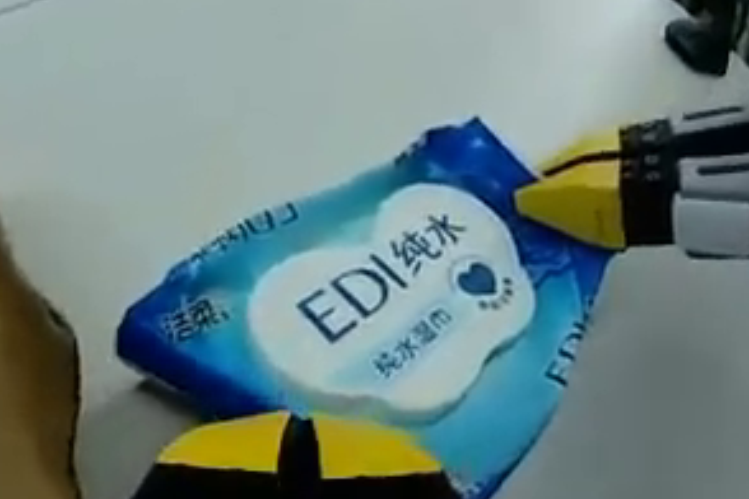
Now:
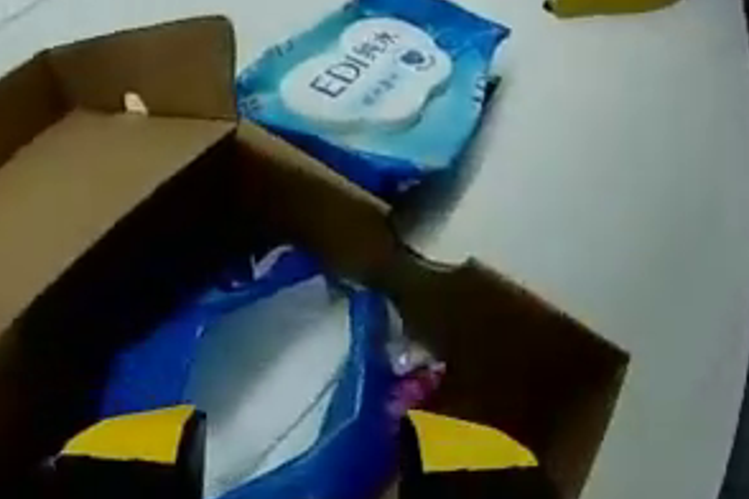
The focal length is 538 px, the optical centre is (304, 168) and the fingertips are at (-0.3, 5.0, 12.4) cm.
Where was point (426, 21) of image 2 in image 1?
[509, 205]
